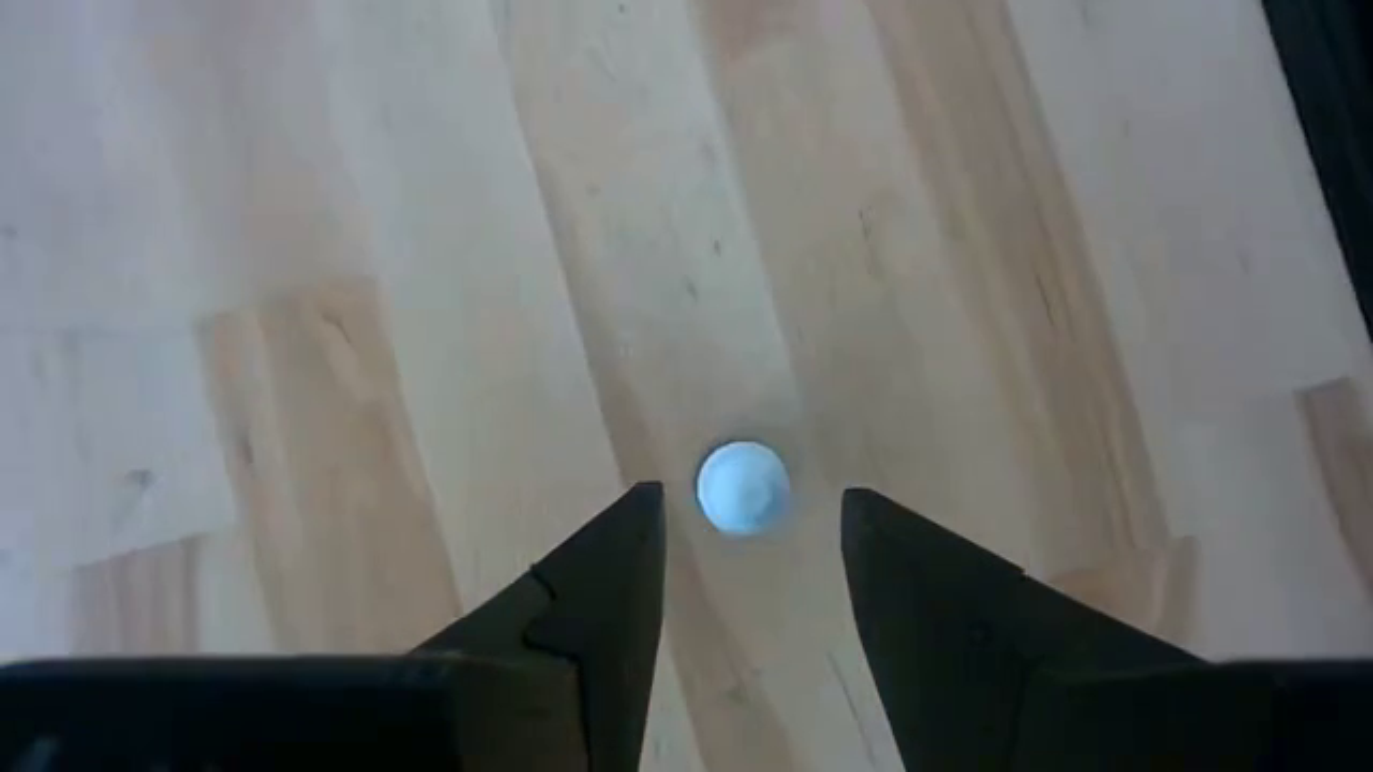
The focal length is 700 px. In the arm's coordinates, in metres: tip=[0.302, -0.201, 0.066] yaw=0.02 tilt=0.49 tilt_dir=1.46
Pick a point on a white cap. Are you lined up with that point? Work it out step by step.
White cap: pixel (741, 479)
Going straight down, the gripper lands at: (739, 509)
Offset right in the picture ≈ 0.000 m
Offset up in the picture ≈ 0.006 m
Picture right, in the arm's axes = (cos(yaw), sin(yaw)) = (cos(0.02), sin(0.02)) = (1.000, 0.020)
Picture up, in the arm's axes = (-sin(yaw), cos(yaw)) = (-0.020, 1.000)
Move = offset right × picture right + offset up × picture up = 0.000 × (1.000, 0.020) + 0.006 × (-0.020, 1.000) = (0.000, 0.006) m
Target = tip + move = (0.302, -0.201) + (0.000, 0.006) = (0.302, -0.195) m
Length of the move = √(0.000² + 0.006²) = 0.006 m
Lined up (within 0.02 m)? 0.006 < 0.02, so yes
